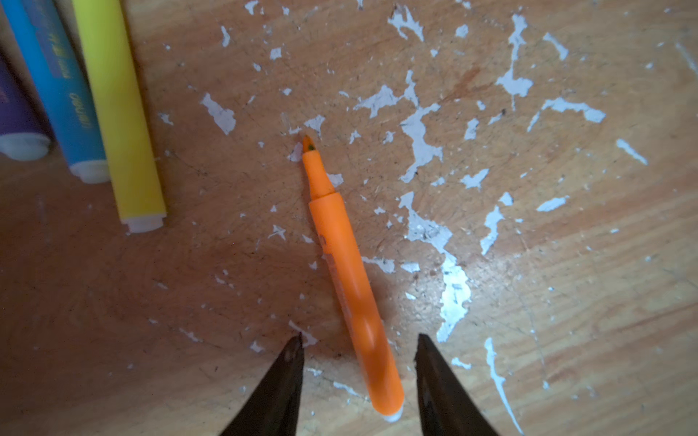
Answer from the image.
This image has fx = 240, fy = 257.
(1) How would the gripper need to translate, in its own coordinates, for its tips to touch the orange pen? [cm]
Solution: 0.2 cm to the left, 1.8 cm up and 2.2 cm forward.
